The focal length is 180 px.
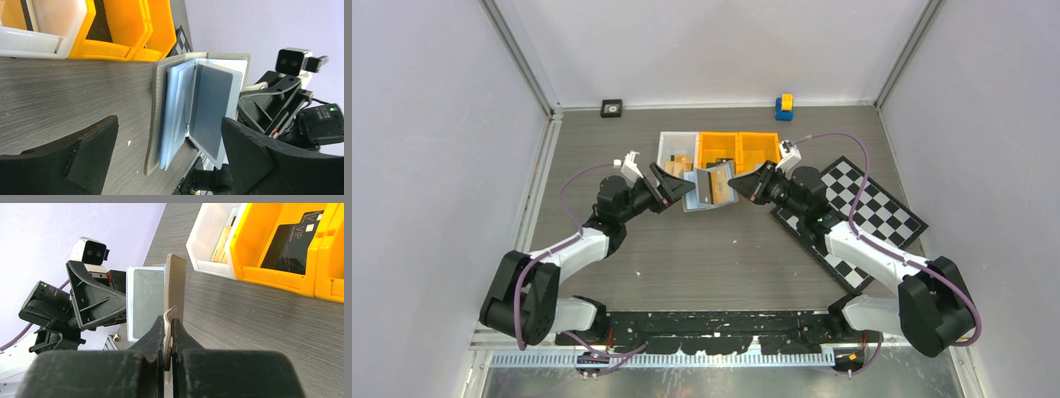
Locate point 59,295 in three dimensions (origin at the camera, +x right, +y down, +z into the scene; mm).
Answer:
(-200, -9, 308)

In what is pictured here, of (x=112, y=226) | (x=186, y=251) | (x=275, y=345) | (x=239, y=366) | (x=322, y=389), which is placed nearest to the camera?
(x=239, y=366)

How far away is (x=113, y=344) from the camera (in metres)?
0.732

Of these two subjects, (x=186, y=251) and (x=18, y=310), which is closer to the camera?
(x=186, y=251)

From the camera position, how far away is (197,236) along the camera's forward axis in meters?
0.376

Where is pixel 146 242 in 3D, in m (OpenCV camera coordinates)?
(-0.116, -0.252, 0.757)

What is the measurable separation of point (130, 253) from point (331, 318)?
69.5 centimetres

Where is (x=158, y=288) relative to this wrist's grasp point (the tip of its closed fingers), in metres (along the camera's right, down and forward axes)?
(-0.014, -0.031, 0.059)

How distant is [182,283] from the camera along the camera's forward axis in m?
0.154

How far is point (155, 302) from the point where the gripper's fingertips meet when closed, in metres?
0.067

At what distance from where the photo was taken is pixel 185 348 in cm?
8.2

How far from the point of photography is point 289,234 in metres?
0.279

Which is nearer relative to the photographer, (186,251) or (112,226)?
(186,251)

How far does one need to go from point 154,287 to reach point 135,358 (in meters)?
0.176

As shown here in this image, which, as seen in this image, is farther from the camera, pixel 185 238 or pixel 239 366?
pixel 185 238

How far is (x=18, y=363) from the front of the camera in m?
0.320

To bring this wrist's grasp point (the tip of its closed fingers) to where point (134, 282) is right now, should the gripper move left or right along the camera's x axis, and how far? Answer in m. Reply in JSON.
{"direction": "left", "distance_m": 0.042}

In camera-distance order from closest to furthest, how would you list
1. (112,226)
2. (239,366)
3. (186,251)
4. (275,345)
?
1. (239,366)
2. (275,345)
3. (186,251)
4. (112,226)

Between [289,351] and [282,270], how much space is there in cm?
12.3

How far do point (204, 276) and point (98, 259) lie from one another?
23.4 centimetres

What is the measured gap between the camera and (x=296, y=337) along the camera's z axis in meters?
0.244

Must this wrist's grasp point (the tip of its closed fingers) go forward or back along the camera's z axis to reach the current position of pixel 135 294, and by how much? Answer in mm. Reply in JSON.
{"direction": "forward", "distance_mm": 59}

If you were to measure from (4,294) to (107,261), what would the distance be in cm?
35.0

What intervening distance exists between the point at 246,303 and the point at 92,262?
28.8 centimetres

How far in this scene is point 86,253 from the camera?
30.4 cm

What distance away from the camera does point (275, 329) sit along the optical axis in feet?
0.881

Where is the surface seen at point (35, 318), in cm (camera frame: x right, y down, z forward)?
(-23.8, 3.0, 30.0)
